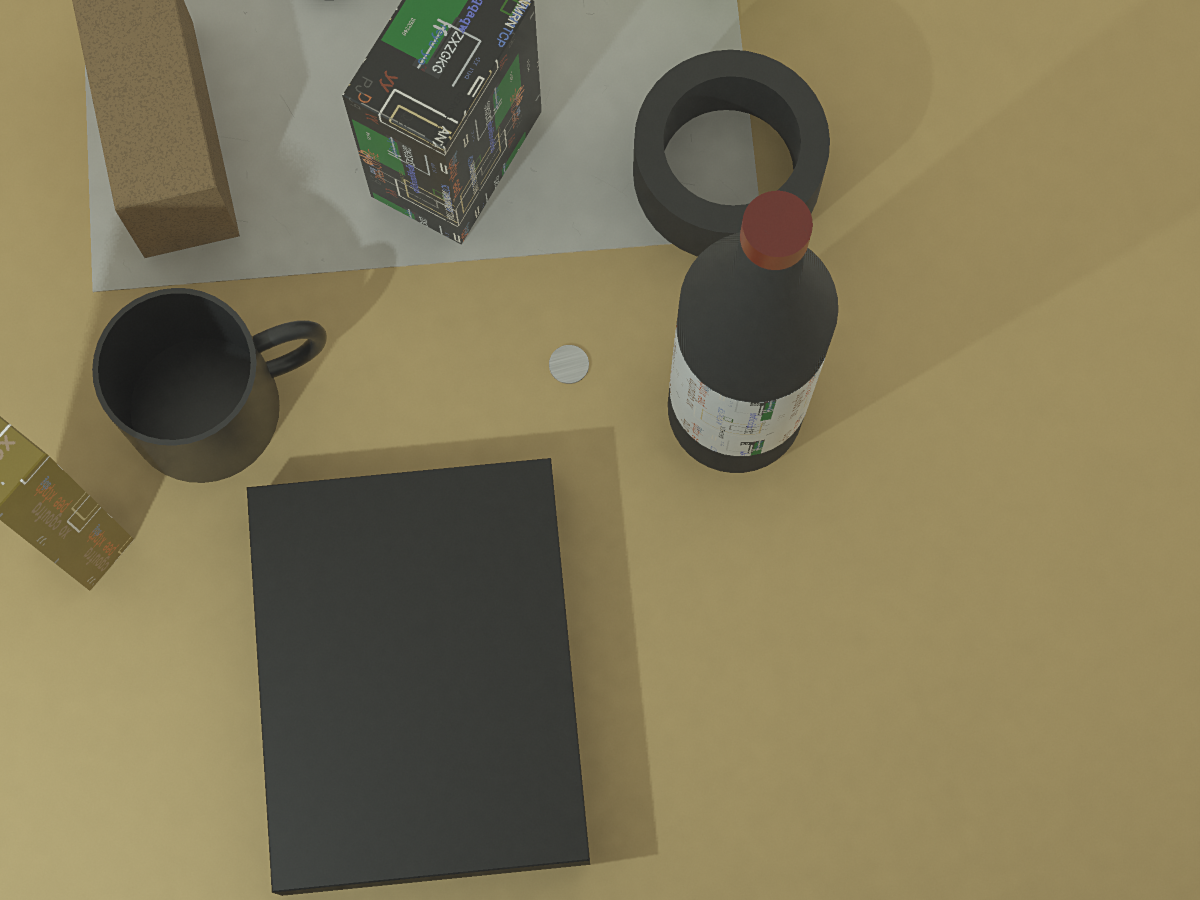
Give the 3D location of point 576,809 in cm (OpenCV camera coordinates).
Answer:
(-1.2, 18.6, 113.7)

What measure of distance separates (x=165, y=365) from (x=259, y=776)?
9.29 inches

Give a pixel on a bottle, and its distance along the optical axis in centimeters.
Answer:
[751, 338], 101.5 centimeters

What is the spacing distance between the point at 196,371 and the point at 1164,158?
0.565 m

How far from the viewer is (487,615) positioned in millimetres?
1162

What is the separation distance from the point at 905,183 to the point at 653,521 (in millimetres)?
246

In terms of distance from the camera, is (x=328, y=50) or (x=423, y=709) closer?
(x=423, y=709)

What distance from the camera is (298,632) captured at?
1.160m

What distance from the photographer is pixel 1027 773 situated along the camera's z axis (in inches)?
46.49

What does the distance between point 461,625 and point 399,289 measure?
206 mm

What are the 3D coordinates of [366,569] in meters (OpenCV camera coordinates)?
(-0.124, 0.063, 1.168)

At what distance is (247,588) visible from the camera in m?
1.205

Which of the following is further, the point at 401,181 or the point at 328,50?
the point at 328,50

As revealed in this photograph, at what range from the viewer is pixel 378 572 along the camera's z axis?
1.167m

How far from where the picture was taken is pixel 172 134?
3.877 feet

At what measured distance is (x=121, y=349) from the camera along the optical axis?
118.2cm

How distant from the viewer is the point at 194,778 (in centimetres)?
118.0
